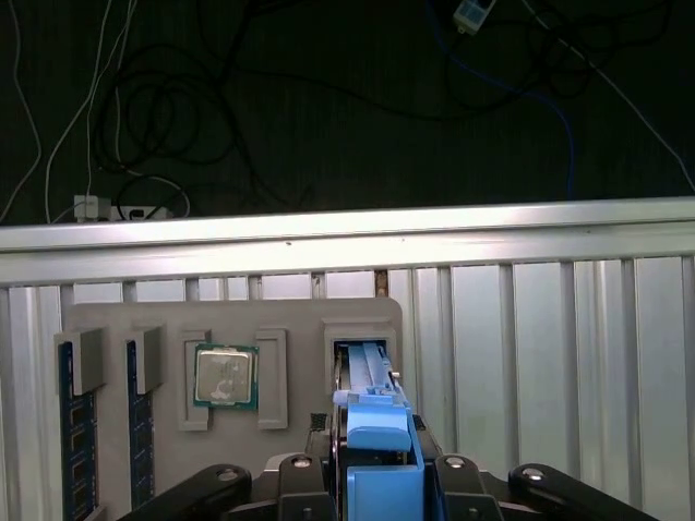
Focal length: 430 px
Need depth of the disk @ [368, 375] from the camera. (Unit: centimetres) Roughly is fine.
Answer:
17 centimetres
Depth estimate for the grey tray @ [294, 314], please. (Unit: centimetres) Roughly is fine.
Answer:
27 centimetres
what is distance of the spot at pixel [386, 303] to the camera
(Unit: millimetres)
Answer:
266 millimetres
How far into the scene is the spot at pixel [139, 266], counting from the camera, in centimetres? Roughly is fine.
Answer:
27 centimetres
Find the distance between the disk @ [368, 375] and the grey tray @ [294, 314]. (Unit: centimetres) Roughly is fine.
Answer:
10 centimetres
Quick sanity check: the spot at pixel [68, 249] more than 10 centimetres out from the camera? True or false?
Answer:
true
